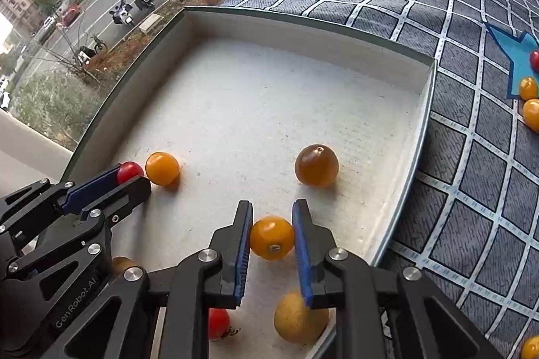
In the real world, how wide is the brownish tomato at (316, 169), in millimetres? 23 millimeters
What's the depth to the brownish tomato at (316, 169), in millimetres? 120 millimeters
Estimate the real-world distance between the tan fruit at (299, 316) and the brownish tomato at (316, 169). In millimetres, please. 71 millimeters
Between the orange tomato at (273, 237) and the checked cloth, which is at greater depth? the checked cloth
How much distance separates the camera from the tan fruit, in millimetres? 88 millimeters
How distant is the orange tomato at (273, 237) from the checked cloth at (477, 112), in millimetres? 157 millimeters
